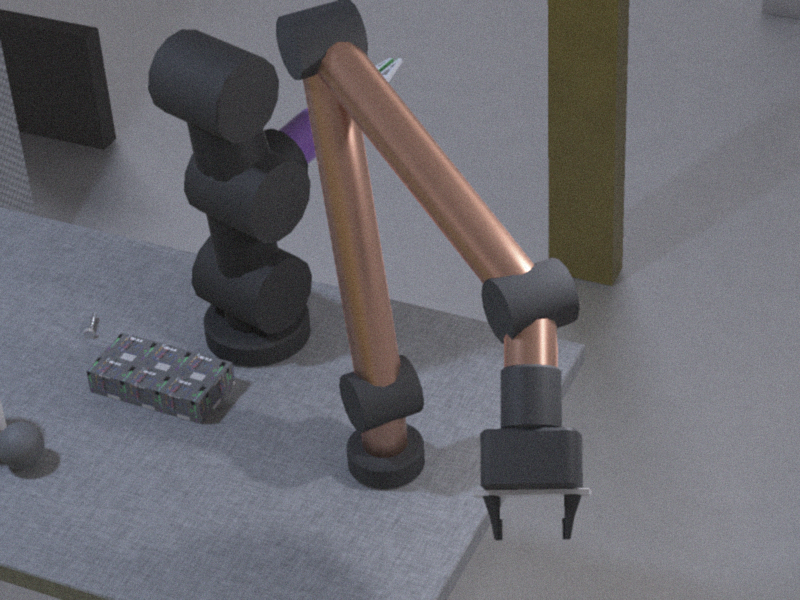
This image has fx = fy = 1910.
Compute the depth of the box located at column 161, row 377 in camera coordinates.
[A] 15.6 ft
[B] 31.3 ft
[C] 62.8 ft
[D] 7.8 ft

[D]

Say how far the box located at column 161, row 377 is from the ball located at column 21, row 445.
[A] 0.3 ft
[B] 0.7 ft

[B]

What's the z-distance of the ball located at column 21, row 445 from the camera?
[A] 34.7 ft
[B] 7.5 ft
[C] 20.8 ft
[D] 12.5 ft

[B]

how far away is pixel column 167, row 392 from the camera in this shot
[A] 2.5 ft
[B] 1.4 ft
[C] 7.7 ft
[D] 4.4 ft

[C]

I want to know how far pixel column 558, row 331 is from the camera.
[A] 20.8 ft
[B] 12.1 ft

[B]

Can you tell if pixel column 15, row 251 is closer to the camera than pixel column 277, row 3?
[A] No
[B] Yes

[B]

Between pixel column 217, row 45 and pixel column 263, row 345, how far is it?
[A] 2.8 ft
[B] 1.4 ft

[B]

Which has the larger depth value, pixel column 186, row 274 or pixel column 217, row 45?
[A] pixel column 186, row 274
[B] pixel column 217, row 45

[A]

